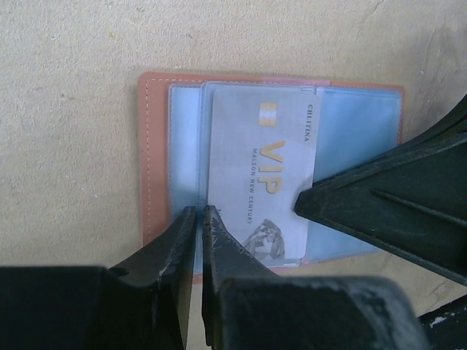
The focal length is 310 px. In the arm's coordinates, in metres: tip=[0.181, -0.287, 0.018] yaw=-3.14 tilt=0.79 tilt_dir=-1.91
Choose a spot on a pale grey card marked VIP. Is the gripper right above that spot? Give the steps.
Pale grey card marked VIP: pixel (263, 128)
Going straight down, the gripper lands at: (193, 208)
Gap right in the picture: about 0.031 m
Gap up in the picture: about 0.040 m
Picture right, in the arm's axes = (cos(yaw), sin(yaw)) = (cos(-3.14), sin(-3.14)) = (-1.000, -0.002)
Picture up, in the arm's axes = (-sin(yaw), cos(yaw)) = (0.002, -1.000)
Move = gap right * picture right + gap up * picture up = 0.031 * (-1.000, -0.002) + 0.040 * (0.002, -1.000) = (-0.031, -0.040) m
New position = tip + move = (0.181, -0.287) + (-0.031, -0.040) = (0.150, -0.327) m
Length of the move = sqrt((-0.031)^2 + (-0.040)^2) = 0.051 m
Lined up (within 0.02 m)? 0.051 >= 0.02, so no
